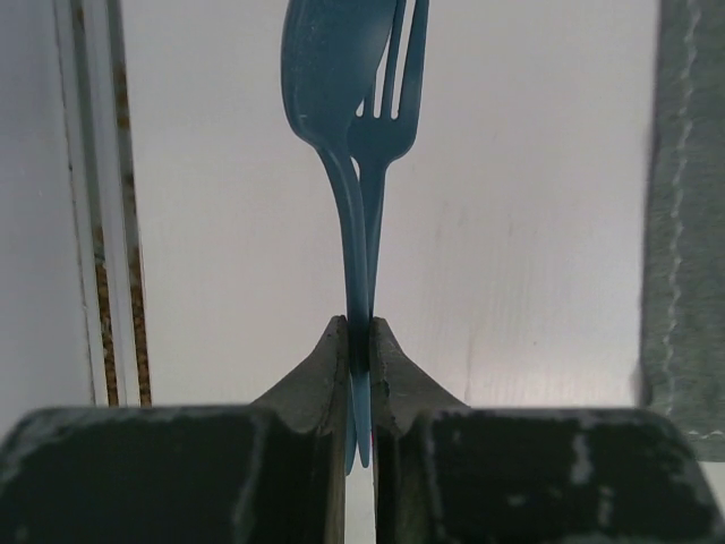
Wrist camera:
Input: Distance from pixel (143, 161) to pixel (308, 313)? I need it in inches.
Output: 5.7
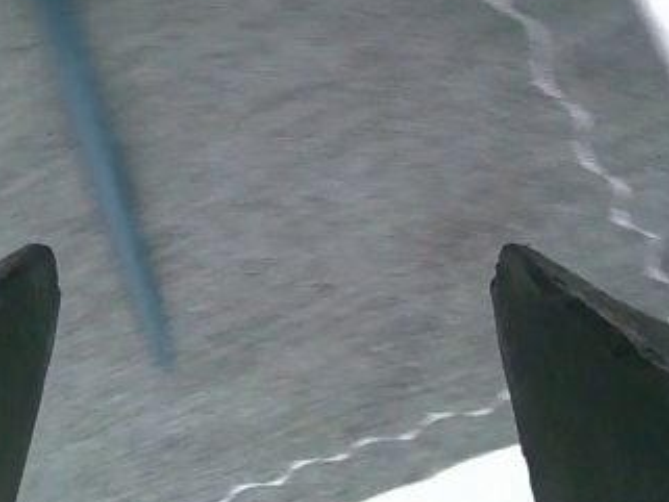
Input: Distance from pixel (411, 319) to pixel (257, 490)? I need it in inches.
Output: 3.4
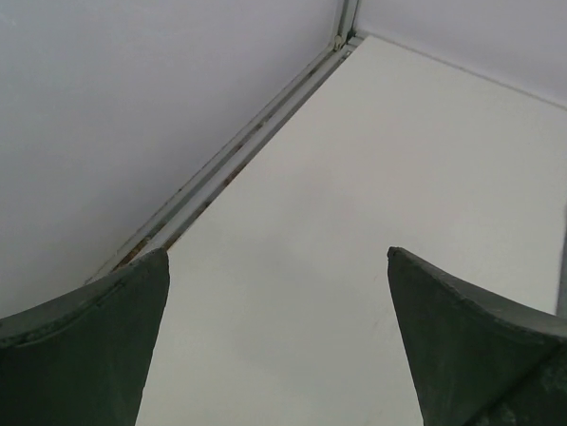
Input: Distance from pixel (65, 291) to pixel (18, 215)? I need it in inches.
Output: 4.4
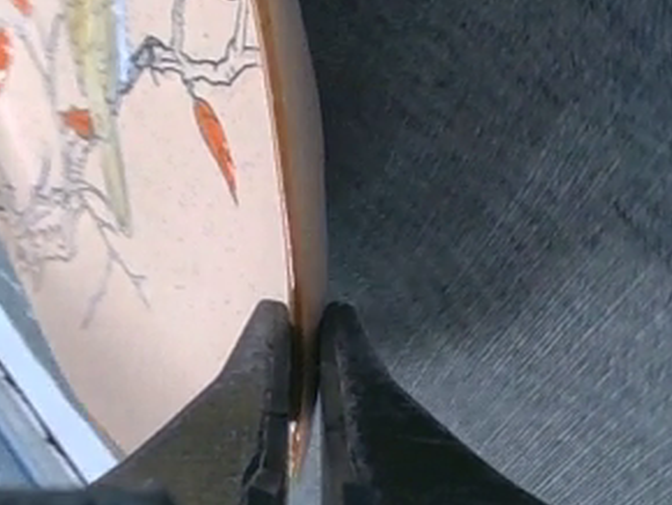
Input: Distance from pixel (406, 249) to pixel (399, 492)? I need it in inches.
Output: 4.5
